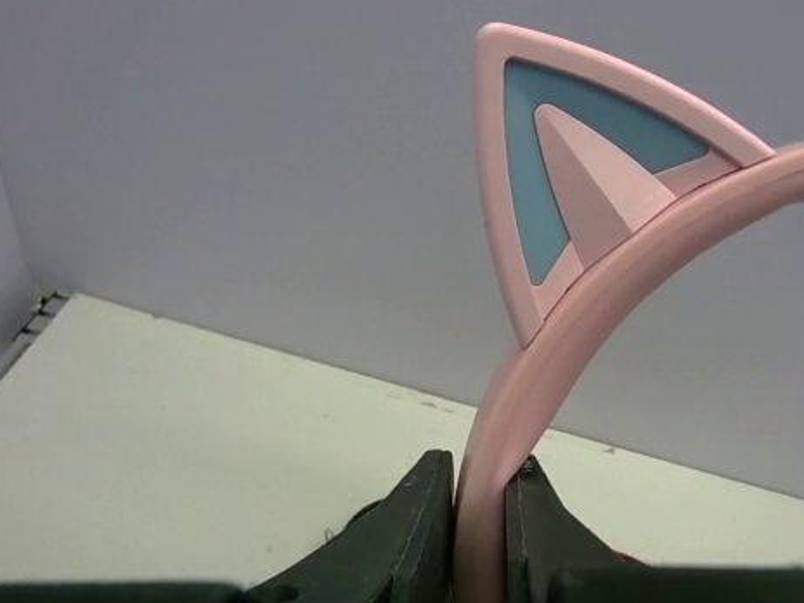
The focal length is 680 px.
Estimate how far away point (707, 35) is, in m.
0.49
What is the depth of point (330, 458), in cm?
71.7
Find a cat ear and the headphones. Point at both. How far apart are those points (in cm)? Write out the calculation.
Cat ear: pixel (591, 141), depth ~ 12.4 cm
Headphones: pixel (614, 175), depth ~ 12.5 cm
Offset in the image plane ~ 0.7 cm
Depth offset = 12.5 - 12.4 = 0.1 cm
Straight-line distance = sqrt(offset in the image plane**2 + depth offset**2) = sqrt(0.7**2 + 0.1**2) = 0.7 cm
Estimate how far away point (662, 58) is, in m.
0.51
